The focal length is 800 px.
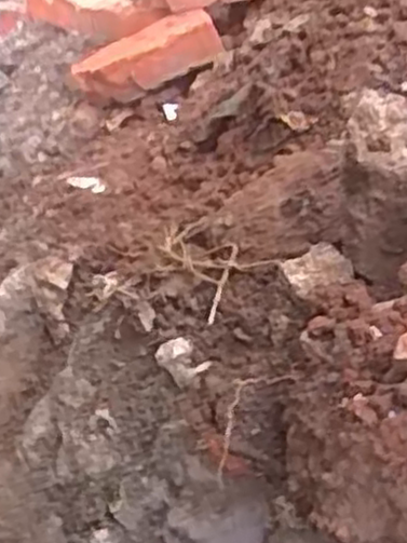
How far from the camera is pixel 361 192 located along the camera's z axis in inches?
17.90

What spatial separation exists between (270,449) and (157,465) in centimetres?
9.4

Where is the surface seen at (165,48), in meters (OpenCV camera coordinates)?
(-0.038, -0.222, 0.821)

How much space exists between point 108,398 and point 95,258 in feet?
0.52

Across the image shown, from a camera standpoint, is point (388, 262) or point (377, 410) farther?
point (388, 262)

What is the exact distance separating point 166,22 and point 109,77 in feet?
0.27

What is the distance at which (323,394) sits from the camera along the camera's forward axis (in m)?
0.40

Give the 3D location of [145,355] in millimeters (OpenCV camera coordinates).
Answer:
(-42, 61, 570)

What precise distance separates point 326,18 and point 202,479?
1.464 feet

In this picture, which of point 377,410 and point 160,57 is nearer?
point 377,410

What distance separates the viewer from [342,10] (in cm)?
72.6

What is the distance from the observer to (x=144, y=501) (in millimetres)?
516

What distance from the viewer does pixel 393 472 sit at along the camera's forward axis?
337 millimetres

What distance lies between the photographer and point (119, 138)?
85.7cm

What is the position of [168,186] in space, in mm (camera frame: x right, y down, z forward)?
(-30, -73, 704)

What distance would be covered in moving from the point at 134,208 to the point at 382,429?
1.302 feet

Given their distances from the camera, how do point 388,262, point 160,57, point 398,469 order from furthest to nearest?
point 160,57 > point 388,262 > point 398,469

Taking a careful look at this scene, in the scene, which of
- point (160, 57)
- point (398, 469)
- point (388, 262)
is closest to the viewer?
point (398, 469)

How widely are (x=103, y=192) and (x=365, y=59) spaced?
261 millimetres

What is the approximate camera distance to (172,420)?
0.51 m

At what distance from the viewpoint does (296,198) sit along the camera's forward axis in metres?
0.56

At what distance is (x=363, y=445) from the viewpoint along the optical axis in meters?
0.35
